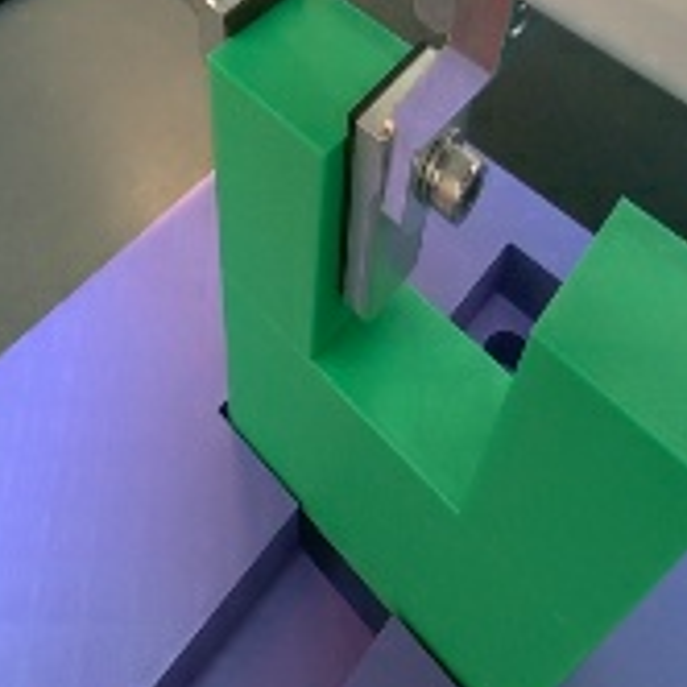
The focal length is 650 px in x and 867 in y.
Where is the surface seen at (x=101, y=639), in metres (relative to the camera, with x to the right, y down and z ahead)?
(-0.063, 0.058, 0.162)

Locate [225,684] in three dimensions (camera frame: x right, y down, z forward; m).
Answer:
(-0.033, 0.072, 0.178)

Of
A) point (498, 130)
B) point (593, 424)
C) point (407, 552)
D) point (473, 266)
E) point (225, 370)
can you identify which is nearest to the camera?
point (593, 424)

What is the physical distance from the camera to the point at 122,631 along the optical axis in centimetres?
16.3

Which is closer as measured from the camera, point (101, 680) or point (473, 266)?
point (101, 680)

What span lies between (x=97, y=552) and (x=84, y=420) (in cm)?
3.4

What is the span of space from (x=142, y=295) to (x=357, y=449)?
0.10 metres

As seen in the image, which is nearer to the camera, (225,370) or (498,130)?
(225,370)

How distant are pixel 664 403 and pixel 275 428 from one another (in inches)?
3.97

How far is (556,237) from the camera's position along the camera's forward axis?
0.24 m

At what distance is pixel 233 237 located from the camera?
14.2 centimetres

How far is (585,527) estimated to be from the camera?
10.8 cm

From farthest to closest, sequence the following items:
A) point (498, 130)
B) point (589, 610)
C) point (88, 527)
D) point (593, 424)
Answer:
1. point (498, 130)
2. point (88, 527)
3. point (589, 610)
4. point (593, 424)

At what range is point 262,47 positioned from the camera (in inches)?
4.93

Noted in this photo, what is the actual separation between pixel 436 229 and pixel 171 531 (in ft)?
0.40

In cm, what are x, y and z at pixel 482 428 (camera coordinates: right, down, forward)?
(2.9, 1.4, 14.2)

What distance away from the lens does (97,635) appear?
162 mm

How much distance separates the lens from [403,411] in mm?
141

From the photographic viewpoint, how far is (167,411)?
7.67 inches

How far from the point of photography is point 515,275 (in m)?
0.24

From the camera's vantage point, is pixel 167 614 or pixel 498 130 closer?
pixel 167 614

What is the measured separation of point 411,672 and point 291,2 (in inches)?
4.83
